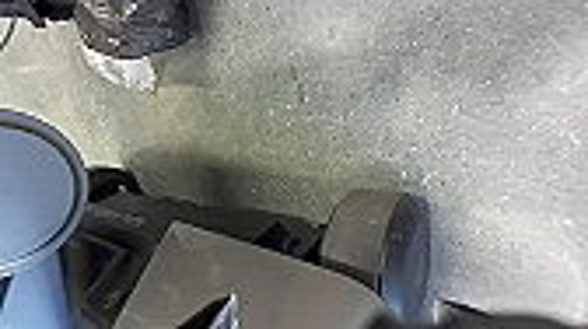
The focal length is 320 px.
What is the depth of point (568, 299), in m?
0.286
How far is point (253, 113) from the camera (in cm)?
42.0
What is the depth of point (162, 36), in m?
0.383
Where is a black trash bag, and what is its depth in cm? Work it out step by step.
Pixel: (131, 29)
Opposite edges: (82, 29), (187, 29)
Size in pixels = 187 - 82 = 105 px
True size ≈ 12.4 cm
Depth = focal length × true size / size in pixels = 320 × 12.4 / 105 = 37.8 cm
